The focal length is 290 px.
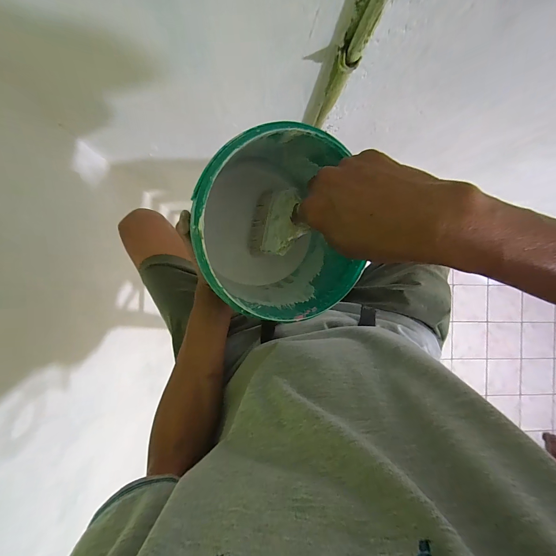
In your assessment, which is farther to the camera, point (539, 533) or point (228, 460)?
point (228, 460)

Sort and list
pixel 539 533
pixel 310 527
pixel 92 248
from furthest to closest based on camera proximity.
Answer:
pixel 92 248 > pixel 310 527 > pixel 539 533

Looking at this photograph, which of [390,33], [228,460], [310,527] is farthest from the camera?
[390,33]

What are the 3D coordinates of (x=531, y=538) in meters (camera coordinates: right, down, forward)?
(0.127, 0.131, 0.146)

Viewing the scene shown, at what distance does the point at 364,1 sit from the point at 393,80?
15.0 cm

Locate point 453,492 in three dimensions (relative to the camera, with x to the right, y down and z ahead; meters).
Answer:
(0.112, 0.137, 0.184)

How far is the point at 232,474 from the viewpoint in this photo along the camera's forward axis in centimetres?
22.9

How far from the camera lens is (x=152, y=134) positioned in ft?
2.17

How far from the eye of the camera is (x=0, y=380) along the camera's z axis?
48.8cm

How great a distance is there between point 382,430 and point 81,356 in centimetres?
77.0

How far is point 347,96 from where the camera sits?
0.47 meters

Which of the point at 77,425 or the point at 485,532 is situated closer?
the point at 485,532

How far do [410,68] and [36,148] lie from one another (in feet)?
2.14

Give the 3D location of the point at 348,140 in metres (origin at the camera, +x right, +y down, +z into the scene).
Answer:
(0.148, -0.288, 0.608)

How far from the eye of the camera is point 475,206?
0.560 ft

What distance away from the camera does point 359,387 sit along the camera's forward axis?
0.28 m

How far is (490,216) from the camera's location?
0.560 feet

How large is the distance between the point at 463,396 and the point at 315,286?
0.16 metres

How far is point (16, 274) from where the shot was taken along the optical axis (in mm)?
528

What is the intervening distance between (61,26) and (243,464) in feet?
2.29

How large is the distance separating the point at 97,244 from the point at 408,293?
31.04 inches

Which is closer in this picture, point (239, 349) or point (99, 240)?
point (239, 349)

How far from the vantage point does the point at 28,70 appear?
46.3 cm
